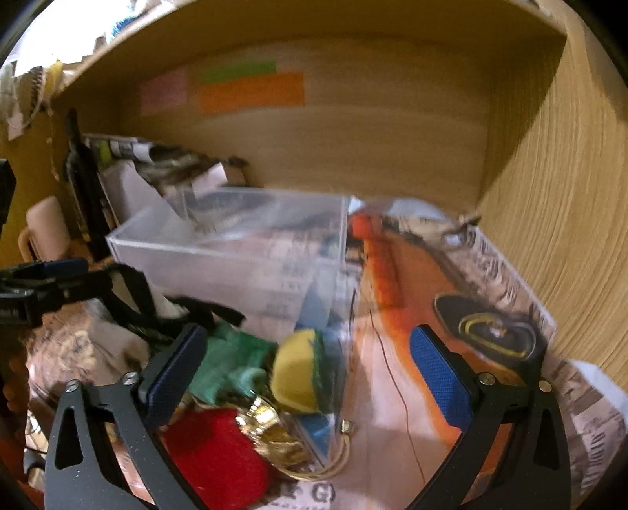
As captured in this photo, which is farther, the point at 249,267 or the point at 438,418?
the point at 249,267

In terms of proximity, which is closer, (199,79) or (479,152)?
(479,152)

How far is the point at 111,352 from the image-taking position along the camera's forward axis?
0.12m

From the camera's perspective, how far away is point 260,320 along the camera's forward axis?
0.728 feet

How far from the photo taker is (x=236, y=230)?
1.202ft

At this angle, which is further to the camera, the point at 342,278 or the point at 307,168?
the point at 307,168

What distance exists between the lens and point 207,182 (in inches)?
14.58

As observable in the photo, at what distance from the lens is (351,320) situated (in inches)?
8.90

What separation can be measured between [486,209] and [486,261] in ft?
0.28

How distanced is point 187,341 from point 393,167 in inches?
15.23

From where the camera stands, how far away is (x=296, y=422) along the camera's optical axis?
0.14 m

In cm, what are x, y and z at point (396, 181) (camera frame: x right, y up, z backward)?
(14.9, 13.2, -37.8)

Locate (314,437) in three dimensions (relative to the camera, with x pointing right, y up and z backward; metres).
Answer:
(0.004, -0.114, -0.125)

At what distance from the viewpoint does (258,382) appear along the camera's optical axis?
0.14 m

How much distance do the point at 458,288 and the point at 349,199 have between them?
239mm

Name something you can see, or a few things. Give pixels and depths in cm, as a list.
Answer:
- green cloth [232,369]: 14.3 cm
- yellow-green sponge [298,373]: 14.0 cm
- gold trinket [271,428]: 11.2 cm

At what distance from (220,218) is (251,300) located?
0.21 m

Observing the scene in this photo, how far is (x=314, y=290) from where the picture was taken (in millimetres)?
197
